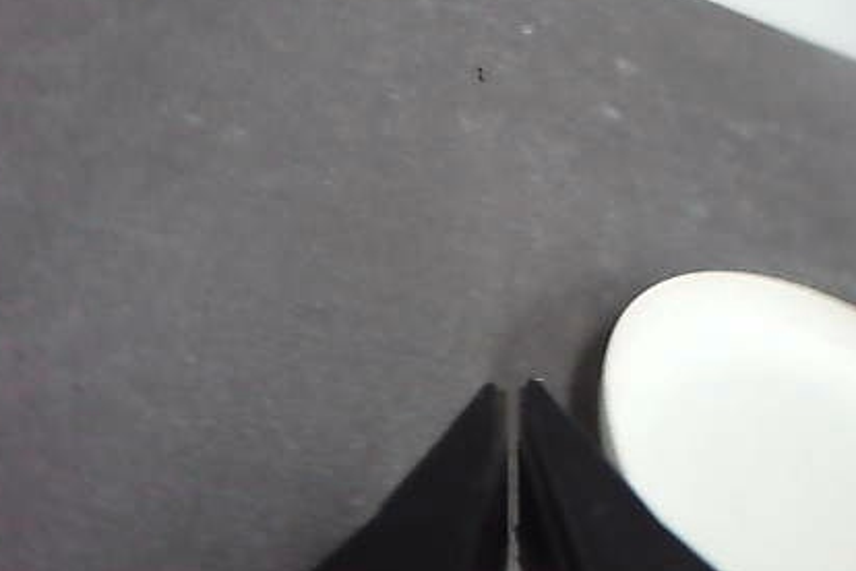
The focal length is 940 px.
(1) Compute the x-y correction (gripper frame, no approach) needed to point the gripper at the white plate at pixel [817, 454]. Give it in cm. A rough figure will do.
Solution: right by 11cm, down by 14cm
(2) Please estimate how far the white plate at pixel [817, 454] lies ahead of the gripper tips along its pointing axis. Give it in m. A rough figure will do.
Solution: about 0.18m
